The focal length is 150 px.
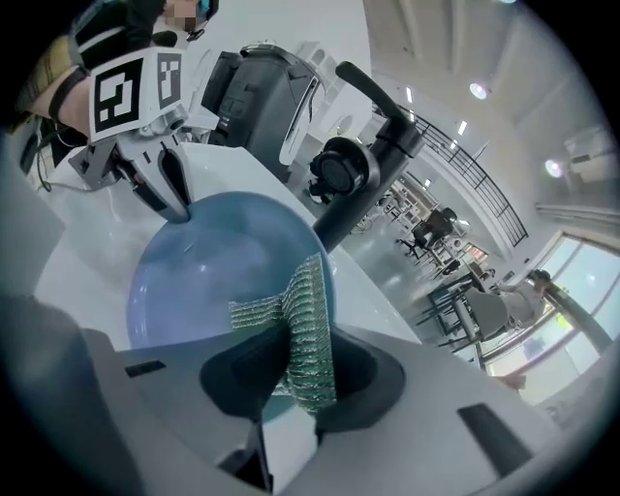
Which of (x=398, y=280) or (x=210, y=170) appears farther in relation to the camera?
(x=398, y=280)

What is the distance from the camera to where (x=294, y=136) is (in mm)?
1023

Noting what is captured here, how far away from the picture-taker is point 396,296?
1.302 m

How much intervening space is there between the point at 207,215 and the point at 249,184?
122 mm

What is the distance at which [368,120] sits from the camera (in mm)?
3011

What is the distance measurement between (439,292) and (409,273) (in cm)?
55.9

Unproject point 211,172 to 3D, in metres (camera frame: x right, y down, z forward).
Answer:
(-0.174, -0.141, 0.221)

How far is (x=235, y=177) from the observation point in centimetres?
24.4

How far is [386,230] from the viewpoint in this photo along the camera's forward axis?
278.2 centimetres

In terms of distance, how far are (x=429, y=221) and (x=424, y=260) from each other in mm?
1057

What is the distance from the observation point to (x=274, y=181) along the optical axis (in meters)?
0.286

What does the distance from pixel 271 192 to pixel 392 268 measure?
186.1 centimetres

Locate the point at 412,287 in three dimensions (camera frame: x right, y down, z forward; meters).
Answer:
(1.389, 0.495, 1.656)

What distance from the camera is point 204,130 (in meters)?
0.435

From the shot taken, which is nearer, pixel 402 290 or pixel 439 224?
pixel 402 290

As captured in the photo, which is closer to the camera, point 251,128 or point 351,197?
point 351,197

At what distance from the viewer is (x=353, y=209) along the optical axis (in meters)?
0.140
